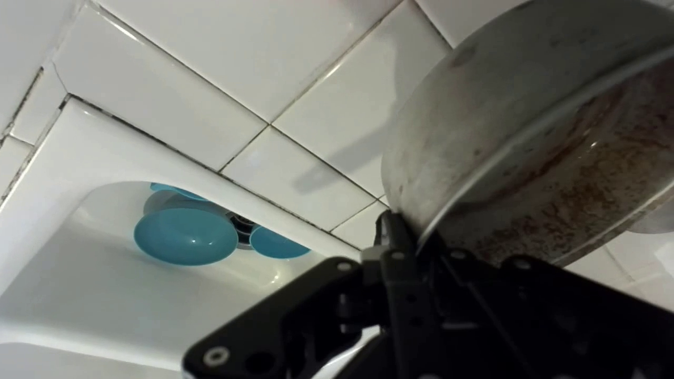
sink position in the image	105,294
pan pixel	468,127
